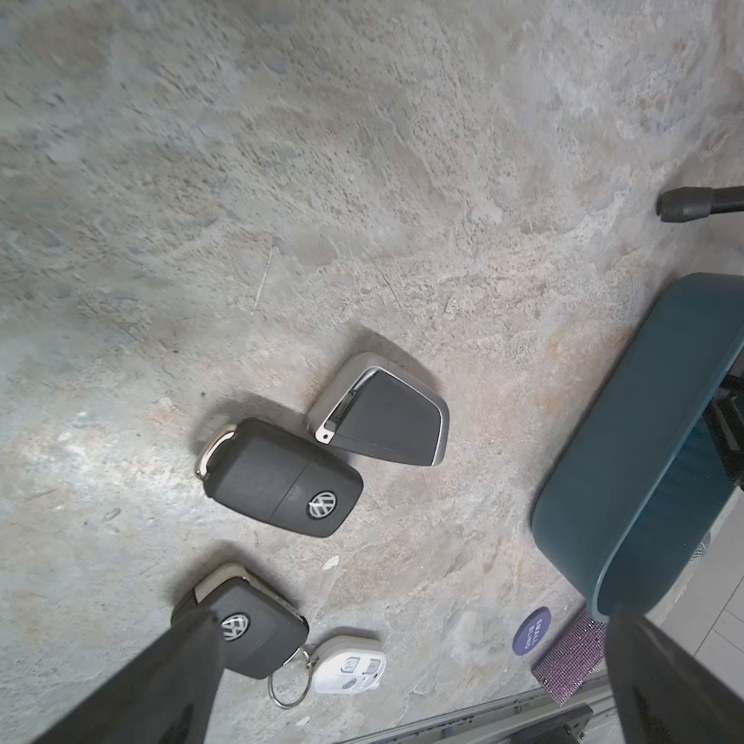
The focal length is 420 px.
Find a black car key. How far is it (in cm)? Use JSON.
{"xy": [265, 471], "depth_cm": 15.5}
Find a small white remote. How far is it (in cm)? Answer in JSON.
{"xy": [348, 659], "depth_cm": 23.0}
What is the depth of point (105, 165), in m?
0.112
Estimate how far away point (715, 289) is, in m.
0.261
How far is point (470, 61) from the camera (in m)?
0.157
